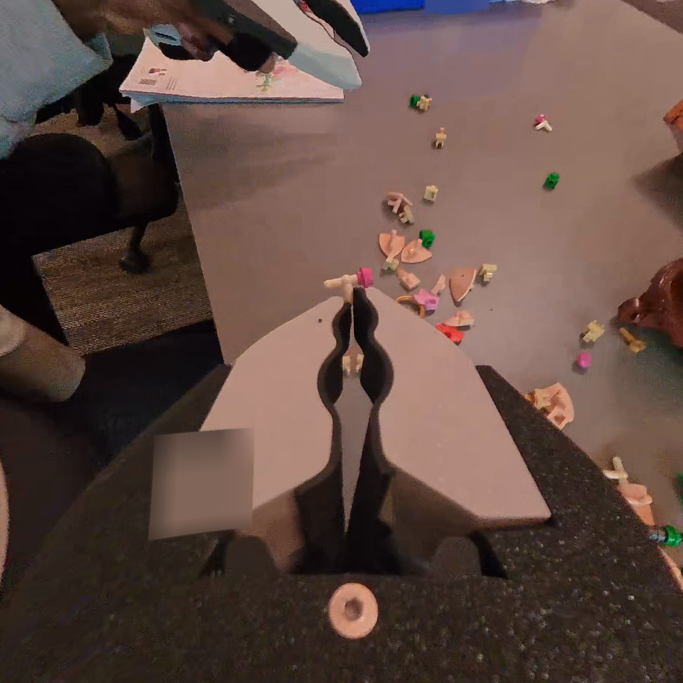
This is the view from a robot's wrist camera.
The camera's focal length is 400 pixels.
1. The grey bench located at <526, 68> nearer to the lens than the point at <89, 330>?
yep
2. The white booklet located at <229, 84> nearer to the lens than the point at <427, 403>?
nope
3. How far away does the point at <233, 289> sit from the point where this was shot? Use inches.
about 8.9 in
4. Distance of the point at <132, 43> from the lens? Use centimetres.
about 70.5 cm
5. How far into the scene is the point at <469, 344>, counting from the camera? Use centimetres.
about 21.1 cm
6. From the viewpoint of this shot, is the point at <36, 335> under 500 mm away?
yep
